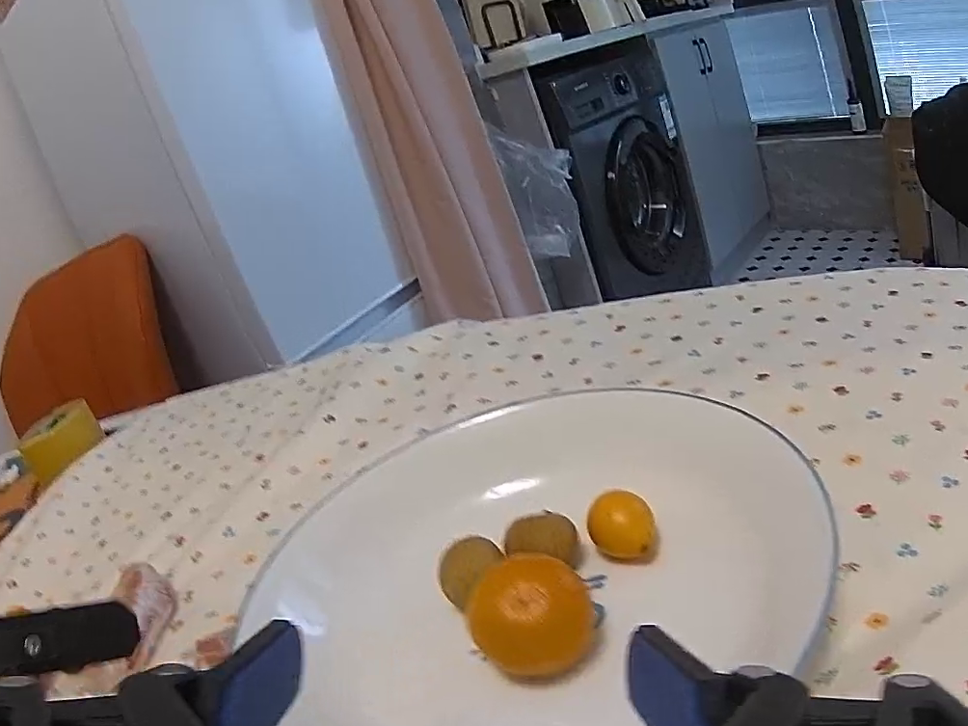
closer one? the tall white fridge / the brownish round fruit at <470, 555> the brownish round fruit
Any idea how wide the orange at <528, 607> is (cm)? 4.1 centimeters
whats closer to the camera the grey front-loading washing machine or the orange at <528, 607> the orange
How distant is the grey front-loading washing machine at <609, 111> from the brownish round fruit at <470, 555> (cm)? 166.8 centimeters
